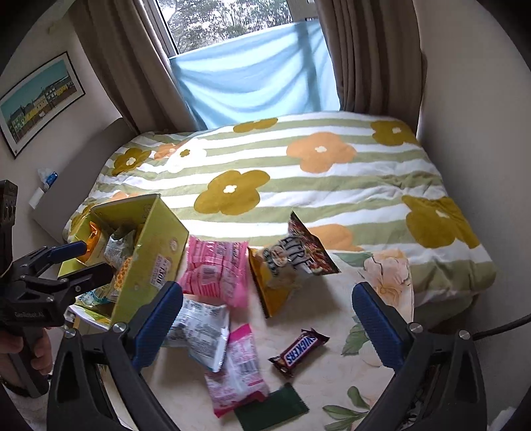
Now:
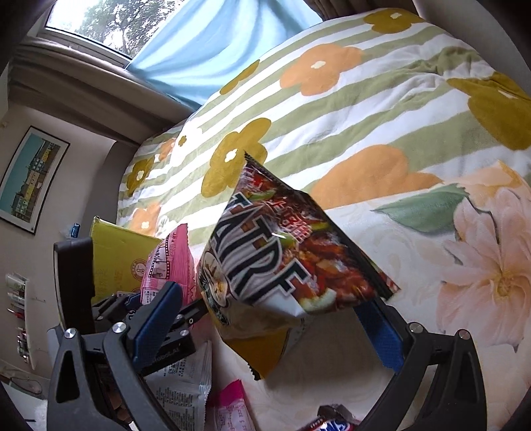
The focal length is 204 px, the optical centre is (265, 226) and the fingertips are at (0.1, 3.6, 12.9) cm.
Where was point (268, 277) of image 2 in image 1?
[302, 259]
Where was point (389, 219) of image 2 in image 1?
[338, 257]
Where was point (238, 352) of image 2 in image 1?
[267, 296]
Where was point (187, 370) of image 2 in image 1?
[218, 316]
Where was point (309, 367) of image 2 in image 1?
[294, 311]
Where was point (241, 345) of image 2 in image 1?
[270, 292]
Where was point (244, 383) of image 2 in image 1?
[251, 325]
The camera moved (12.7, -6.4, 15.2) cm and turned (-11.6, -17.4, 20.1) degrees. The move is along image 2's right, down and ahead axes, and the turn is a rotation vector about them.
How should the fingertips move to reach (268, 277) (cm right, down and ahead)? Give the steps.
Match in image 1: (302, 259)
Lens distortion: small
Without the rotation = (302, 259) rotated by (11.6, 17.4, -20.1) degrees = (373, 191)
Disparity in x = 373 − 268 = 105 px
Pixels from centre = 373 − 265 = 108 px
Depth = (focal length × move right − pixels from centre × move ahead) / disparity = (204 × 12.7 − 108 × 15.2) / 105 = (2590.8 − 1641.6) / 105 = 949.2 / 105 = 9.0 cm
Right of the camera = (x − centre x) × depth / focal length = (268 − 265) × 9.0 / 204 = 0.1 cm
Down from the camera = (y − centre y) × depth / focal length = (277 − 226) × 9.0 / 204 = 2.2 cm
From the fingertips = (right, down, depth) − fingertips = (0.1, 2.2, 9.0) − (0.1, 3.6, 12.9) = (0.0, -1.4, -3.9) cm
Is that point where the fingertips would close? no
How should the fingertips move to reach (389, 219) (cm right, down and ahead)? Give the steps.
Match in image 1: (338, 257)
Lens distortion: large, but it mostly cancels out here
Without the rotation = (338, 257) rotated by (11.6, 17.4, -20.1) degrees = (418, 174)
Disparity in y = 174 − 219 = -45 px
Pixels from centre = 174 − 226 = -52 px
Depth = (focal length × move down − pixels from centre × move ahead) / disparity = (204 × (-6.4) − (-52) × 15.2) / (-45) = (-1305.6 − (-790.4)) / (-45) = -515.2 / (-45) = 11.4 cm
Right of the camera ≈ 8.0 cm
Down from the camera ≈ -0.4 cm
From the fingertips = (right, down, depth) − fingertips = (8.0, -0.4, 11.4) − (0.1, 3.6, 12.9) = (7.9, -4.0, -1.5) cm
Is that point where the fingertips would close? no
